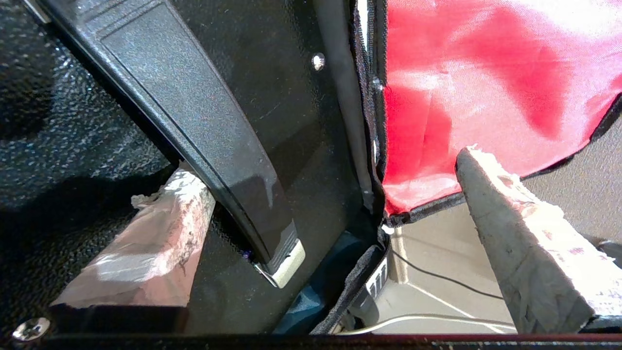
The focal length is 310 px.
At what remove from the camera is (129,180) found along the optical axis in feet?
0.38

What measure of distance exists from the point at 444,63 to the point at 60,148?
0.608 feet

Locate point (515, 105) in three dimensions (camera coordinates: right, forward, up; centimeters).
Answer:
(13.4, 20.4, 4.6)

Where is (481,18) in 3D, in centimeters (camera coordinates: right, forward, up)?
(8.9, 16.4, 8.3)

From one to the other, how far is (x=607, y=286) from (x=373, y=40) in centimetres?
14.1

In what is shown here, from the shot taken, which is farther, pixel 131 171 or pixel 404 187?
pixel 404 187

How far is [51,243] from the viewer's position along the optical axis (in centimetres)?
10.2

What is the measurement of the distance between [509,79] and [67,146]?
22.4 cm

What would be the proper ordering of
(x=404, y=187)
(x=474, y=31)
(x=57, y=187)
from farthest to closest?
(x=404, y=187)
(x=474, y=31)
(x=57, y=187)

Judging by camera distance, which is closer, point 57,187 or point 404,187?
point 57,187

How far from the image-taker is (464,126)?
210 mm

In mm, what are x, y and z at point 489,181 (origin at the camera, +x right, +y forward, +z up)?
(55, 97, -2)

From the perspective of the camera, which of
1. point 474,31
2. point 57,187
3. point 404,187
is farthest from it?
point 404,187

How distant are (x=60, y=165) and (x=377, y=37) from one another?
0.15m

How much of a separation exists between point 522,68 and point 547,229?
14.7 centimetres

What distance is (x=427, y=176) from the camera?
0.24 m

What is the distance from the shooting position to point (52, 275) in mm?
105

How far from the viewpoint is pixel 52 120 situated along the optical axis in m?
0.09

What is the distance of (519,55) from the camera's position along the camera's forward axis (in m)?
0.18

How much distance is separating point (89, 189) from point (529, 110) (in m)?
0.25

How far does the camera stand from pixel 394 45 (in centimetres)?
17.1

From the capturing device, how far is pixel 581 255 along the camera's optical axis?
0.238 ft

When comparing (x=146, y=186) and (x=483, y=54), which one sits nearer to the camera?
(x=146, y=186)
